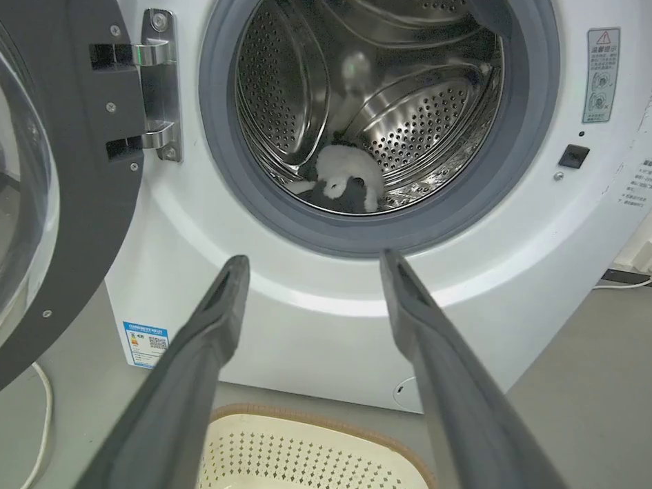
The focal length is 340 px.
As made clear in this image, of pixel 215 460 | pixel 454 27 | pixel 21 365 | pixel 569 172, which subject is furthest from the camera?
pixel 454 27

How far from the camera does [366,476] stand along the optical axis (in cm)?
43.5

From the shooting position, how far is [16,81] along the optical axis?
0.20m

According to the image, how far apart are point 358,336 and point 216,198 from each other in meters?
0.26

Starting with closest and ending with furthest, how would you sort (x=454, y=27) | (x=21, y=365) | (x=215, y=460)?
(x=21, y=365)
(x=215, y=460)
(x=454, y=27)

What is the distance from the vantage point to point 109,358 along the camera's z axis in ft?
1.90

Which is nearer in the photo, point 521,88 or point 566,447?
point 521,88

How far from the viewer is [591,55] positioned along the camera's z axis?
28.7 cm

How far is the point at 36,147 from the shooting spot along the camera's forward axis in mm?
220

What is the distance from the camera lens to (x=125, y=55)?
0.26 meters

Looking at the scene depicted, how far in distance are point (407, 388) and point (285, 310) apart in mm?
243

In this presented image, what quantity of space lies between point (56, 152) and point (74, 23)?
9.3 centimetres

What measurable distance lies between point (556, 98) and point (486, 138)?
7.2cm

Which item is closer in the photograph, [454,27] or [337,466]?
[337,466]

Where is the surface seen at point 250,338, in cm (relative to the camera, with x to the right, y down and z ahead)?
(-11.0, 13.6, 48.1)

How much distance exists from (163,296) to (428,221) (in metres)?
0.36

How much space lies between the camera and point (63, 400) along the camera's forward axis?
0.51 meters

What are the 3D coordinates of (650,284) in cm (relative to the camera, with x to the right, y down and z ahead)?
(100.1, 12.4, 104.9)

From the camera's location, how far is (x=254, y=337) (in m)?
0.48

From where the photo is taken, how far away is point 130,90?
26.8cm

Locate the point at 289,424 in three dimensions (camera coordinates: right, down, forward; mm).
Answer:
(-46, 221, 414)

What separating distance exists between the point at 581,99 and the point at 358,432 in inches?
16.48
